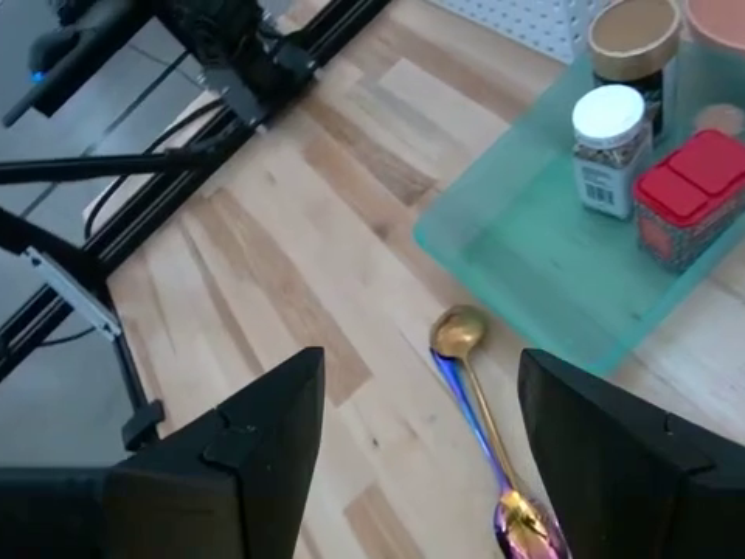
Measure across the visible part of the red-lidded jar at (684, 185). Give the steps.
Real size ≈ 6.3 cm
Endpoints: (660, 162), (726, 227)
Size in pixels = sqrt((726 - 660)^2 + (227 - 162)^2) = 93 px
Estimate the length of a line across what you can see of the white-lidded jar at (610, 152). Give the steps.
Real size ≈ 5.4 cm
Endpoints: (573, 154), (651, 150)
Size in pixels = sqrt((651 - 573)^2 + (154 - 150)^2) = 78 px
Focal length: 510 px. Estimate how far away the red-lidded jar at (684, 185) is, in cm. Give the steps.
Distance from the camera = focal length * real size / size in pixels = 510 * 6.3 / 93 = 34.5 cm
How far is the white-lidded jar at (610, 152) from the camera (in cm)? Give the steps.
Distance from the camera = focal length * real size / size in pixels = 510 * 5.4 / 78 = 35.3 cm
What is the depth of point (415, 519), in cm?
39.4
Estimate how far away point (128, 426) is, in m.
0.563
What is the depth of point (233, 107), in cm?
69.0
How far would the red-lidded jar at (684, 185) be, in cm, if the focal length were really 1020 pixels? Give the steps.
Distance from the camera = focal length * real size / size in pixels = 1020 * 6.3 / 93 = 69.1 cm
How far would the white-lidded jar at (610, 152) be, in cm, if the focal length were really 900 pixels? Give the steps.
Distance from the camera = focal length * real size / size in pixels = 900 * 5.4 / 78 = 62.3 cm
